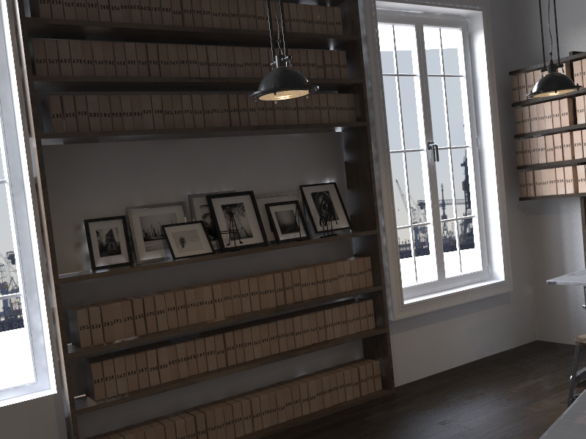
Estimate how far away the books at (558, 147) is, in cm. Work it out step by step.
Endpoints: (557, 133), (559, 161)
Actual size ≈ 23.0 cm
Size in the image = √((559 - 557)² + (161 - 133)²) = 28 px
Focal length ≈ 650 px
Depth = focal length · actual size / size in the image = 650 · 23.0 / 28 = 533.9 cm
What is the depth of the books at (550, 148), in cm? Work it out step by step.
Endpoints: (549, 134), (550, 162)
Actual size ≈ 23.1 cm
Size in the image = √((550 - 549)² + (162 - 134)²) = 28 px
Depth = focal length · actual size / size in the image = 650 · 23.1 / 28 = 536.3 cm
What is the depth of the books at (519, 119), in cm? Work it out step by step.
Endpoints: (518, 107), (519, 134)
Actual size ≈ 23.1 cm
Size in the image = √((519 - 518)² + (134 - 107)²) = 27 px
Depth = focal length · actual size / size in the image = 650 · 23.1 / 27 = 556.1 cm
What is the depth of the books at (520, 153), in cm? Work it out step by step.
Endpoints: (519, 139), (519, 166)
Actual size ≈ 23.5 cm
Size in the image = 166 - 139 = 27 px
Depth = focal length · actual size / size in the image = 650 · 23.5 / 27 = 565.7 cm
